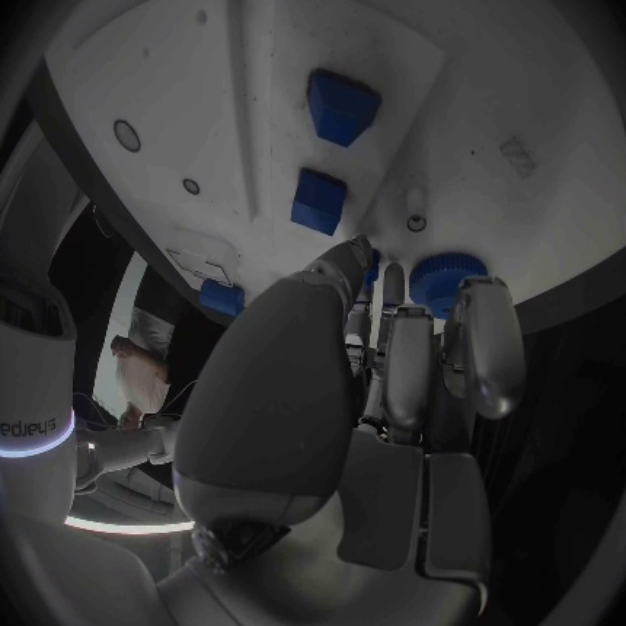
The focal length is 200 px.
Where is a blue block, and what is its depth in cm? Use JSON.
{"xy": [316, 205], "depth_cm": 7.9}
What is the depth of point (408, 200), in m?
0.083
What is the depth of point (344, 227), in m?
0.110
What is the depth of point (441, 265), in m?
0.111
